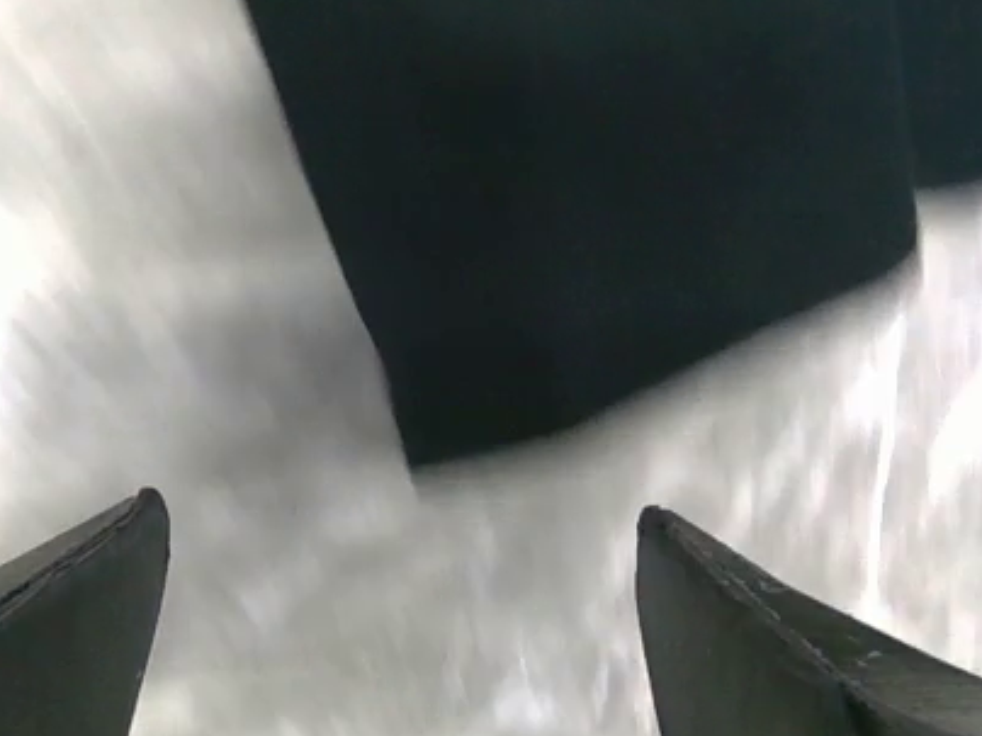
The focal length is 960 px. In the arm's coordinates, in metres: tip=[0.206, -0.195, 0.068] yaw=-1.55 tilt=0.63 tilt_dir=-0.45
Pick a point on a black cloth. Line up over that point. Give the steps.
Black cloth: pixel (625, 83)
Going straight down, the gripper lands at: (322, 409)
Error right in the picture: about 0.064 m
Error up in the picture: about 0.067 m
Picture right, in the arm's axes = (cos(yaw), sin(yaw)) = (cos(-1.55), sin(-1.55)) = (0.021, -1.000)
Picture up, in the arm's axes = (-sin(yaw), cos(yaw)) = (1.000, 0.021)
Move = error right * picture right + error up * picture up = 0.064 * (0.021, -1.000) + 0.067 * (1.000, 0.021) = (0.068, -0.063) m
Target = tip + move = (0.206, -0.195) + (0.068, -0.063) = (0.274, -0.258) m
Length of the move = sqrt(0.068^2 + (-0.063)^2) = 0.093 m
Lined up before the move (within 0.02 m)? 0.093 >= 0.02, so no
